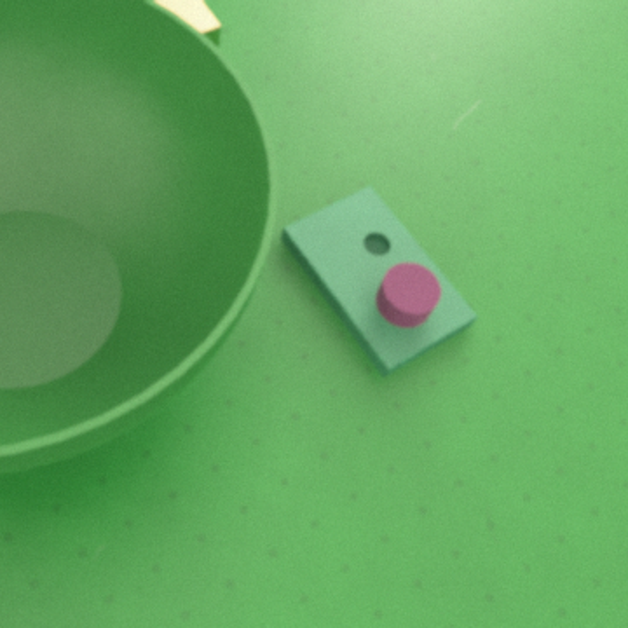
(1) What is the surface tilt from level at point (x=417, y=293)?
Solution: 0 degrees
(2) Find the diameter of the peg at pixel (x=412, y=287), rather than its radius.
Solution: 0.02 m
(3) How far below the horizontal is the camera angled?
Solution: 61 degrees
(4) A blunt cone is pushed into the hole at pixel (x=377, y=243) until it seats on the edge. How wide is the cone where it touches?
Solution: 0.01 m
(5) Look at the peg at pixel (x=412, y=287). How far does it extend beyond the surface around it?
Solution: 0.01 m
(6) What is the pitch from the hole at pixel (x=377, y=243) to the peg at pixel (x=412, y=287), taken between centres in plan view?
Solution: 0.03 m
